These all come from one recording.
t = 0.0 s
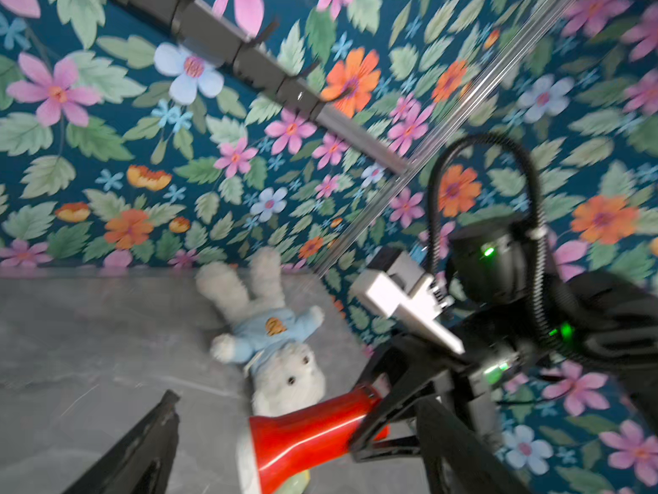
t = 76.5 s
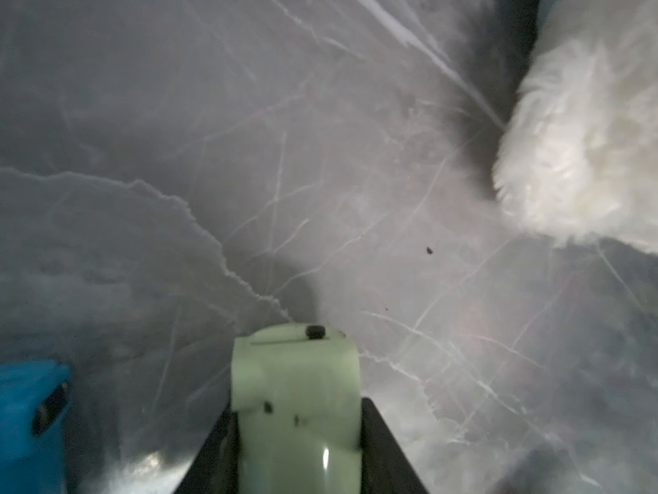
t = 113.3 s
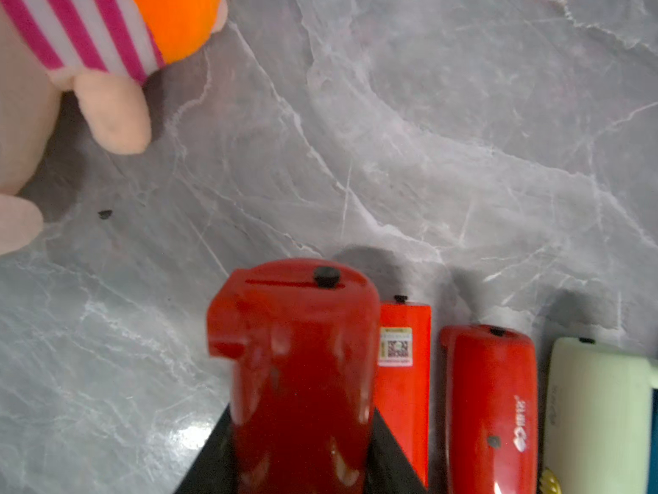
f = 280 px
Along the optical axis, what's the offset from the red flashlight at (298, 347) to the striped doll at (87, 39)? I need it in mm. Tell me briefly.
Something like 29 millimetres.

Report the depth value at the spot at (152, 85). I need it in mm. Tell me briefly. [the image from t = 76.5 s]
About 80 millimetres from the camera.

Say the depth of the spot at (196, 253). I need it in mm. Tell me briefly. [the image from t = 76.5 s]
About 87 millimetres from the camera.

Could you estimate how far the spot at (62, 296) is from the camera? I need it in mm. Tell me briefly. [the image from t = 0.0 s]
Estimated at 388 millimetres.

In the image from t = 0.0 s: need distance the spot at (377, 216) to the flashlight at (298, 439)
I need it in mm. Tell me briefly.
Around 758 millimetres.

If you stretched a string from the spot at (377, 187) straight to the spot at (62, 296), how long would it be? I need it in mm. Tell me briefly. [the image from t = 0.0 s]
Around 727 millimetres, point to point.

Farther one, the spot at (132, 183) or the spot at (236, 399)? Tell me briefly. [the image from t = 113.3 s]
The spot at (132, 183), I'd say.

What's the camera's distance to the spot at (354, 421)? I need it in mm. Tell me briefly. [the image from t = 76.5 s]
Maybe 72 millimetres.

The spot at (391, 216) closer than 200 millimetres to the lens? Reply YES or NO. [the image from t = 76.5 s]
YES

